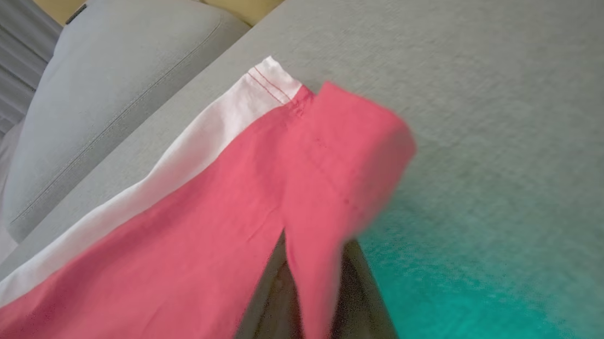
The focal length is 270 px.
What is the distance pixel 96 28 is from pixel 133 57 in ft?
1.537

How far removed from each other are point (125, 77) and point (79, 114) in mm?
104

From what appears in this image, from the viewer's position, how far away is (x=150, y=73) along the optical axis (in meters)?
0.448

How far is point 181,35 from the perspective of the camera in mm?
463

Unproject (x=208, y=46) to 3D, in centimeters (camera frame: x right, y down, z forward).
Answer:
(-15.4, -20.4, 45.8)

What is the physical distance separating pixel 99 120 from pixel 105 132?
0.024 m

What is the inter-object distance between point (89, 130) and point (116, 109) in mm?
56

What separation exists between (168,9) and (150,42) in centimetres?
12.9

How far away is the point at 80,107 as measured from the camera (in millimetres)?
477

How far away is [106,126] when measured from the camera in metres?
0.442

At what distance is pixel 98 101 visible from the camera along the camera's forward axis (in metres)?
0.462

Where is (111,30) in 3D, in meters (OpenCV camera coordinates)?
(-0.448, -0.329, 0.655)

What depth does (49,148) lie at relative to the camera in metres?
0.461

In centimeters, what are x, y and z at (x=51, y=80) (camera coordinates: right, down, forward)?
(-65.1, -23.2, 71.3)

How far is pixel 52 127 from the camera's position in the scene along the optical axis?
491 millimetres

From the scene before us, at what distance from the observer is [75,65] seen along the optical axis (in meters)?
0.633

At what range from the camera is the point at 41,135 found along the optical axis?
1.642 feet
